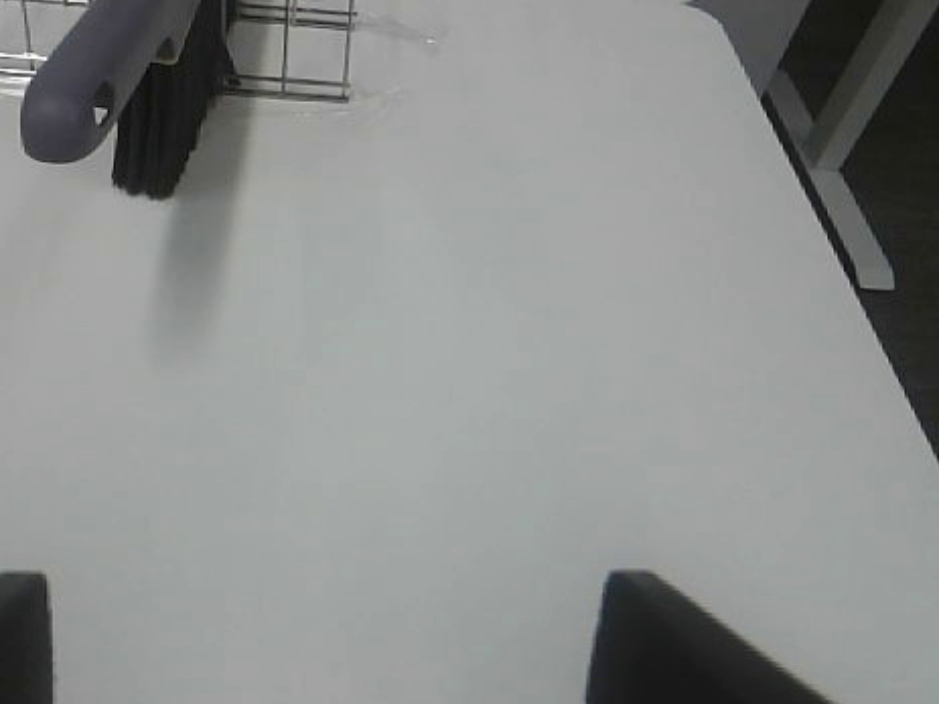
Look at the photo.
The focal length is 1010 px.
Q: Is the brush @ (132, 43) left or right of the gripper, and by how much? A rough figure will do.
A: left by 0.07 metres
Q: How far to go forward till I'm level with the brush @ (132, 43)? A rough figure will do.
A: 0.30 metres
